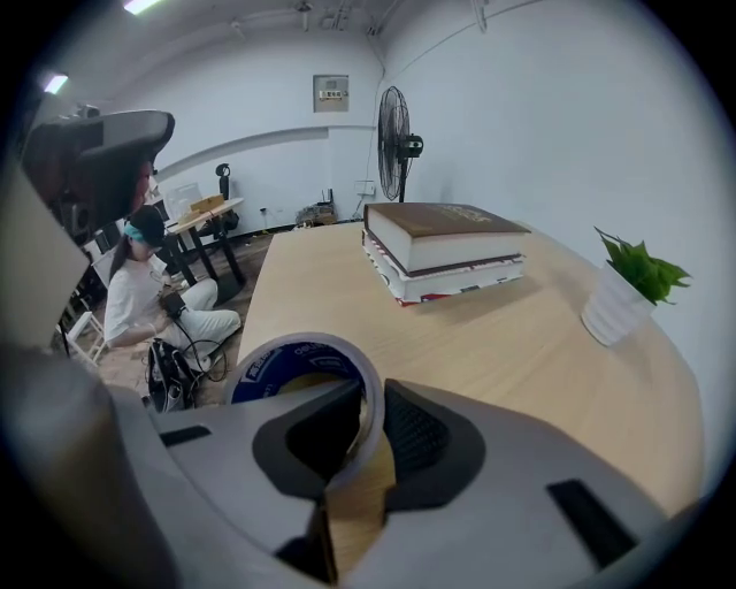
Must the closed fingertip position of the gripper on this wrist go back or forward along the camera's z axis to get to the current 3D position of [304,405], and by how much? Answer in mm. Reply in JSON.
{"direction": "back", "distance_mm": 41}

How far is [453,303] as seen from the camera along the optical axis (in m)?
0.201

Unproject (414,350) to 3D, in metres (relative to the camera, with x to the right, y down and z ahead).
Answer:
(0.041, 0.050, 0.153)

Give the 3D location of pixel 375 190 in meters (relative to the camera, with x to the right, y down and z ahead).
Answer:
(0.080, -1.578, 2.353)

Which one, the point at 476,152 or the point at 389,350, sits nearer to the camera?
the point at 389,350

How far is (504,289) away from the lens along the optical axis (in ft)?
0.729

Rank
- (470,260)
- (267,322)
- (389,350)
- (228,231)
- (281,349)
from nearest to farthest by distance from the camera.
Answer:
(281,349) → (389,350) → (267,322) → (470,260) → (228,231)

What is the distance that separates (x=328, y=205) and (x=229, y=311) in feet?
6.196

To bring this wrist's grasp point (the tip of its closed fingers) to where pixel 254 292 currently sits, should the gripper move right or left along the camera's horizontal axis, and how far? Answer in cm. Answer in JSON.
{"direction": "left", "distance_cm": 15.2}

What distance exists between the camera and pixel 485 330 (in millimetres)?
167

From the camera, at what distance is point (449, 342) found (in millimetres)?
158

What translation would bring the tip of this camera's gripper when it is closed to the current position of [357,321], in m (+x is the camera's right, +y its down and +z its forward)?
(-0.007, -0.027, 0.073)

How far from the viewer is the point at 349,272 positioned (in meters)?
0.251

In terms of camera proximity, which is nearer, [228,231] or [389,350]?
[389,350]

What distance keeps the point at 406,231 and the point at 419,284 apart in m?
0.060

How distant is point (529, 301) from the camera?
0.202 metres

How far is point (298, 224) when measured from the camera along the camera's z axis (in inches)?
88.23

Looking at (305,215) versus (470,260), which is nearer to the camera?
(470,260)

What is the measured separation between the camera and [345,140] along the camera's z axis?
183.3 centimetres

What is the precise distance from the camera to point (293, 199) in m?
2.179

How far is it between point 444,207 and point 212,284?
1309 millimetres

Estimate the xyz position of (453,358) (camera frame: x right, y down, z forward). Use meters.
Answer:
(0.076, 0.057, 0.144)

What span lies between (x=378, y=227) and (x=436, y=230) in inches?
3.60

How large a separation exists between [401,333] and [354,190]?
8.757 ft

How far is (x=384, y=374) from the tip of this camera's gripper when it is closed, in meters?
0.037

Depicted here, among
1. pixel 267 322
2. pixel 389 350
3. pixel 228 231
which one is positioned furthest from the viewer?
pixel 228 231

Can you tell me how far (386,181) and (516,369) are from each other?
144.4cm
